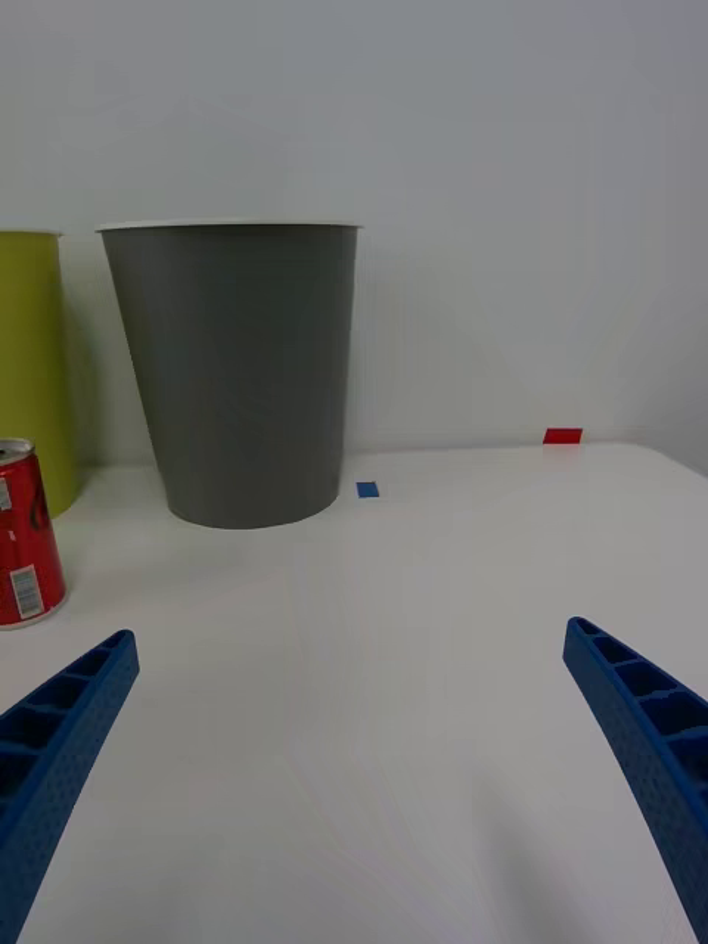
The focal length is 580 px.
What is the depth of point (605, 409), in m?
0.653
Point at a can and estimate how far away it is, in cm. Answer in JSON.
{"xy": [22, 530], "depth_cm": 33.0}
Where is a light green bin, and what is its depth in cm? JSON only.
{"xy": [28, 368], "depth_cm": 44.1}
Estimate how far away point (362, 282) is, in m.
0.567
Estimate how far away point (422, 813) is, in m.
0.229
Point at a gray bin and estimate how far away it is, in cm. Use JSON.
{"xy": [236, 384], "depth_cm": 41.6}
